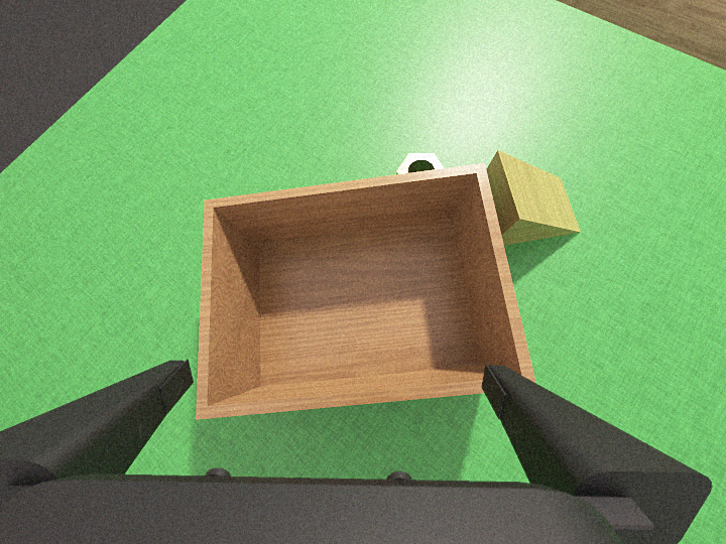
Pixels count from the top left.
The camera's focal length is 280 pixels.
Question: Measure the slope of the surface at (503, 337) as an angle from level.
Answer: 90°

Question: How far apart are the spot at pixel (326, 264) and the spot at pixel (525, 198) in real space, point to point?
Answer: 16.8 centimetres

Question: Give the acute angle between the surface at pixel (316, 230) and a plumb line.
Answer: 1°

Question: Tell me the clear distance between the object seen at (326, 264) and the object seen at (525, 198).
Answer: 1.9 centimetres

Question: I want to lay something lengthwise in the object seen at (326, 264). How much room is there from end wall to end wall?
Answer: 18.0 centimetres

